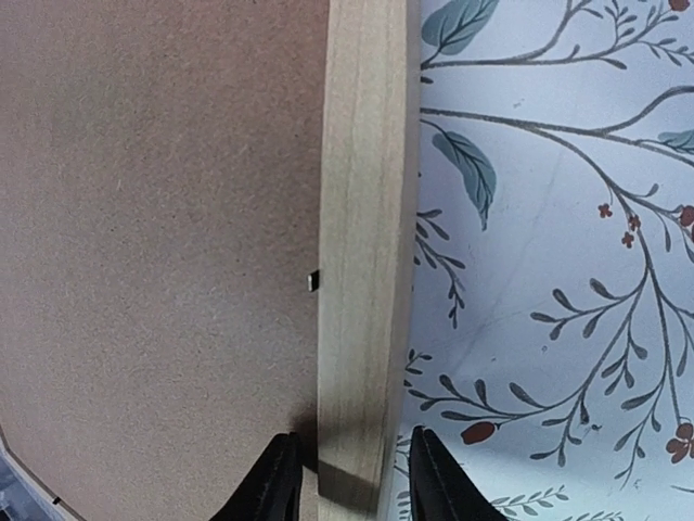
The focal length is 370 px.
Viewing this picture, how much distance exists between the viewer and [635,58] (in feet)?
0.236

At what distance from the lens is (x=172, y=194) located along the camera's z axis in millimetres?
109

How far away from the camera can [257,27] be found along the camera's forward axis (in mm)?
94

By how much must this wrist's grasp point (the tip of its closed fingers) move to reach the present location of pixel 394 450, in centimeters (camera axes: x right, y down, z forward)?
(1.3, 0.8, 1.1)

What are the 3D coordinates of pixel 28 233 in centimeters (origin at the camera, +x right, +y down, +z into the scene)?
(-16.4, -1.2, 13.9)

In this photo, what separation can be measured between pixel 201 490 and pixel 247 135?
0.472 feet

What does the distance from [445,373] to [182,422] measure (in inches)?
3.93

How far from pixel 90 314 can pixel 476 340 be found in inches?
5.88

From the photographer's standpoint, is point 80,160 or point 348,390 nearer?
point 348,390

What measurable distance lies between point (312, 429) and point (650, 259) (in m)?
0.114

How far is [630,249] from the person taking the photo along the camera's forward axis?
0.266 feet

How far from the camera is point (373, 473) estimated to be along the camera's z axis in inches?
3.82

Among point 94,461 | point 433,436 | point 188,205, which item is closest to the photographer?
point 433,436

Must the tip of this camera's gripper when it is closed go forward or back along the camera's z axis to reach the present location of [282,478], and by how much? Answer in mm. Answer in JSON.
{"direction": "back", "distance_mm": 20}

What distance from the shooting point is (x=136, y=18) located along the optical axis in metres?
0.105

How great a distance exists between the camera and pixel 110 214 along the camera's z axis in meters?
0.118

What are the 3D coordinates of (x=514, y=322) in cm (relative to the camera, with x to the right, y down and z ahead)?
(4.6, 1.8, 9.4)

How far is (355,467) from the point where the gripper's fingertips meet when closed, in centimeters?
1.1

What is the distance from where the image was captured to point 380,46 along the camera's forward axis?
8.1cm

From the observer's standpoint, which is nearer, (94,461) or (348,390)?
(348,390)

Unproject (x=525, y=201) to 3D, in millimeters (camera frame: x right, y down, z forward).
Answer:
(46, -15, 89)

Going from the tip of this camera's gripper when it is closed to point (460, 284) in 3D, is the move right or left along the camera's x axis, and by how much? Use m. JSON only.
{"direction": "right", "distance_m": 0.029}

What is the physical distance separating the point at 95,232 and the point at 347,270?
0.344 feet

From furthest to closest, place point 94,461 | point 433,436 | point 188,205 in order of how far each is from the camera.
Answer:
point 94,461
point 188,205
point 433,436

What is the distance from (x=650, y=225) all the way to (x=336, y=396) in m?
0.100

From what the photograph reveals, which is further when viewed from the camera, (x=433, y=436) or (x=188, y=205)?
(x=188, y=205)

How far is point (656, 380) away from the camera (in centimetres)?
8.1
